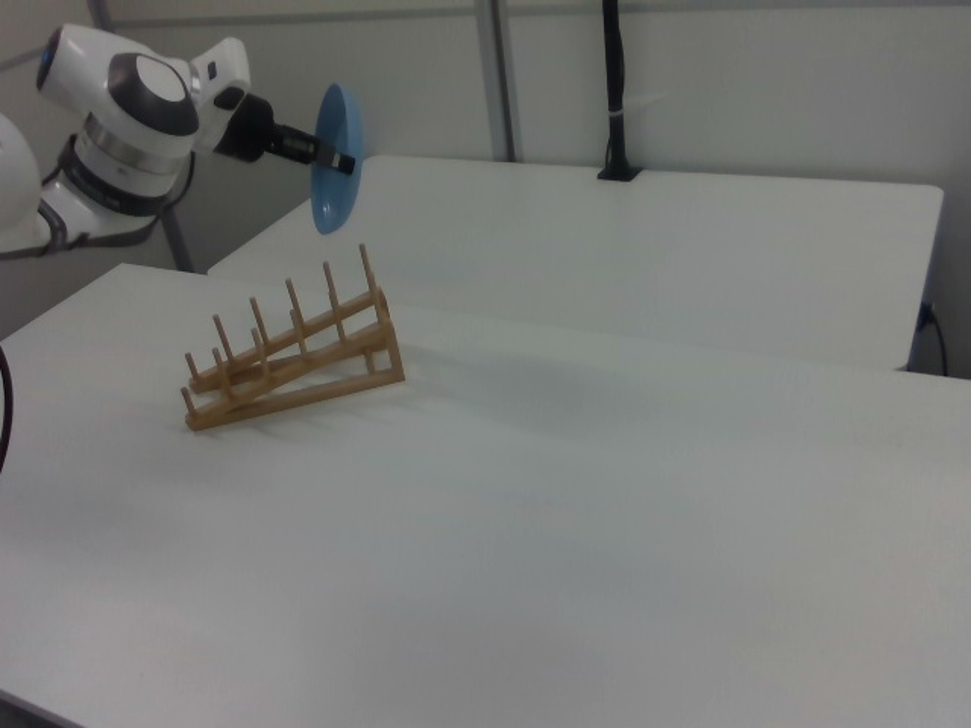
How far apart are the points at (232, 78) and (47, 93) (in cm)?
17.6
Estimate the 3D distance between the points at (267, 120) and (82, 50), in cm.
20.6
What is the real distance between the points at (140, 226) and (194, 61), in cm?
19.8
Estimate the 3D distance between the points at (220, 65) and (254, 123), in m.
0.07
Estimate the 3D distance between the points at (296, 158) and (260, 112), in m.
0.07
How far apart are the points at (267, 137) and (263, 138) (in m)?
0.006
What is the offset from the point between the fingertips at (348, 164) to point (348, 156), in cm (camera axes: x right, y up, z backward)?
0.2, 0.6, 1.3
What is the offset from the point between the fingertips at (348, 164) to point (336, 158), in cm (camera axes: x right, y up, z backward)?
-1.0, 0.1, 2.9
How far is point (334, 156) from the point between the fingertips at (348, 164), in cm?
3.1
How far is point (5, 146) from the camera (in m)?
0.67
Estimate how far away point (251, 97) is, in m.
1.02
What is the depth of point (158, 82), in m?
0.88
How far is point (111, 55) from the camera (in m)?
0.90
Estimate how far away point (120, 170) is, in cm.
87.4
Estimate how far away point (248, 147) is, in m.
1.02
